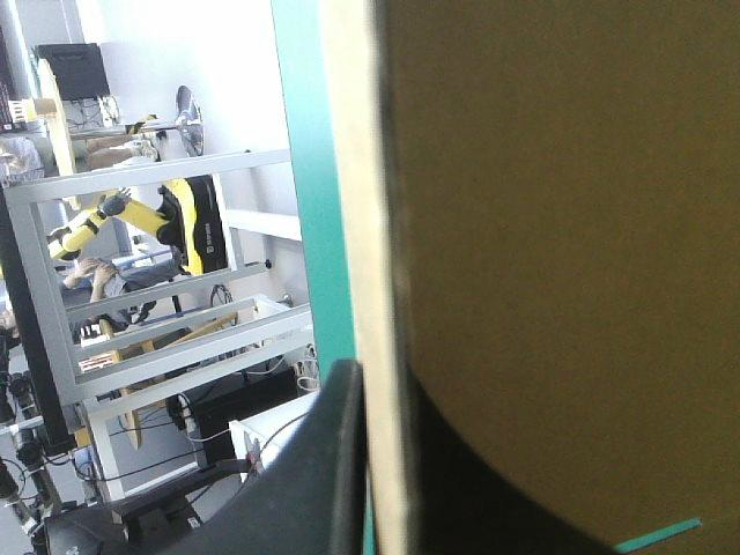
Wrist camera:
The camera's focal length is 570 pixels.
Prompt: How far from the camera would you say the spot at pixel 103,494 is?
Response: 71.9 in

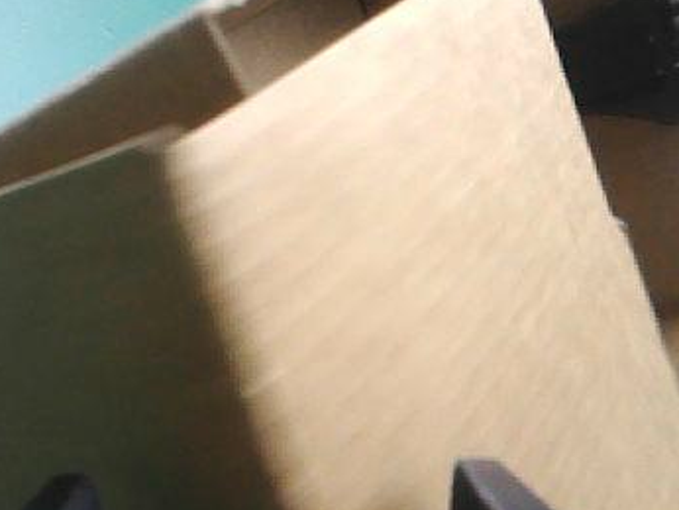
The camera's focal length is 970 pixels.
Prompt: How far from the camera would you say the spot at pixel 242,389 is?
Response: 4.2 in

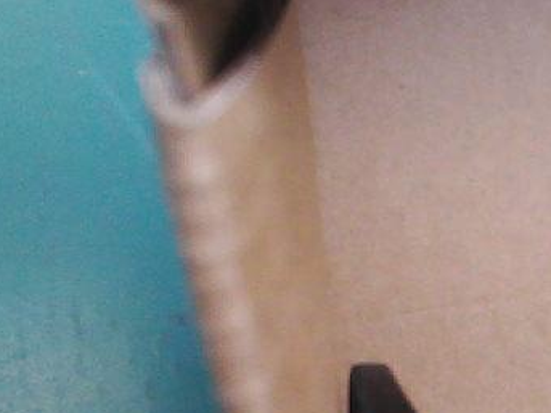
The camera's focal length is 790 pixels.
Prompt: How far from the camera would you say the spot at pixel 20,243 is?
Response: 9.1 in

